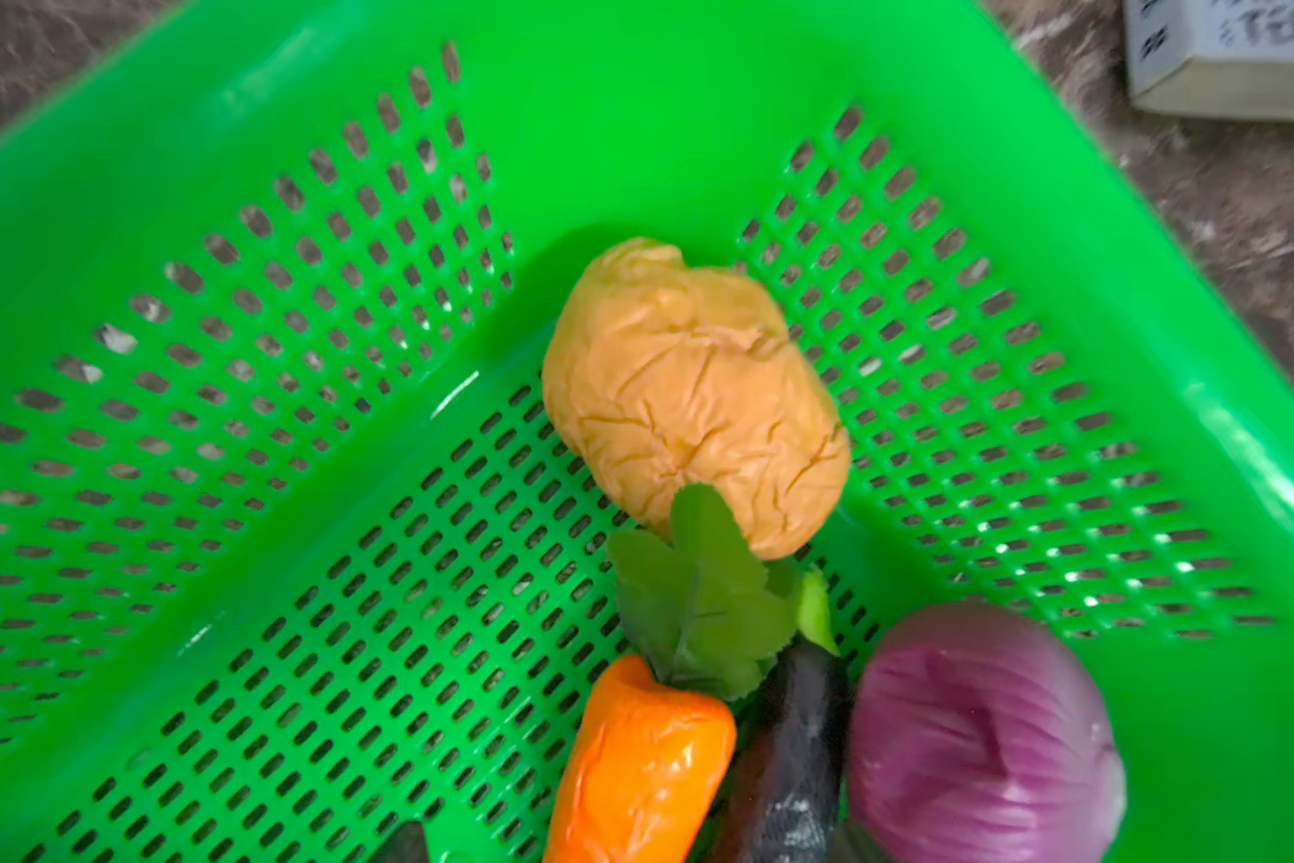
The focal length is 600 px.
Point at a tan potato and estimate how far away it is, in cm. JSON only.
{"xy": [686, 396], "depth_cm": 13.4}
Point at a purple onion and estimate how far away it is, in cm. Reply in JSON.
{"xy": [983, 753], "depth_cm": 12.9}
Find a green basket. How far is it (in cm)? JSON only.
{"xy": [204, 586], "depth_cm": 16.1}
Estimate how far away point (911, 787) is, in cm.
13.6
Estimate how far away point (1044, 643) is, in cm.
13.7
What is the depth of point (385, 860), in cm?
8.2
